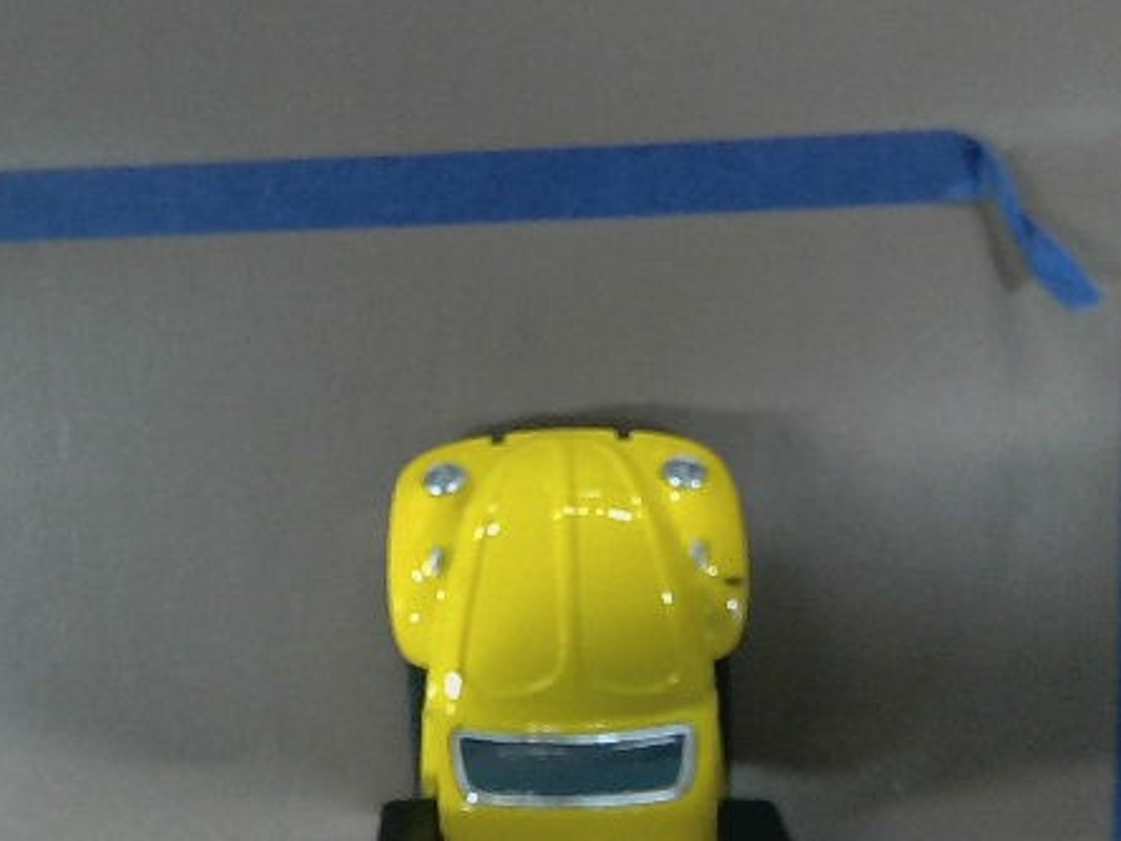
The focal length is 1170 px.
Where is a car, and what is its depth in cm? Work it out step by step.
Location: (569, 574)
Endpoints: (420, 734), (720, 734)
Size in the image = 720 - 420 = 300 px
Actual size ≈ 3.9 cm
Distance = focal length · actual size / size in the image = 1170 · 3.9 / 300 = 15.2 cm
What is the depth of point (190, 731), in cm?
18.3
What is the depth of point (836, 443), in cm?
17.4
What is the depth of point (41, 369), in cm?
17.6
